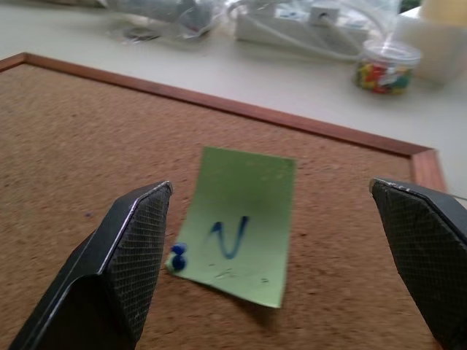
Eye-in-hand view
[request] What is the camera-relative position of the green note, in inches, with the axes x right, y down, z forward?
[reply] 0.1, 1.2, 5.7
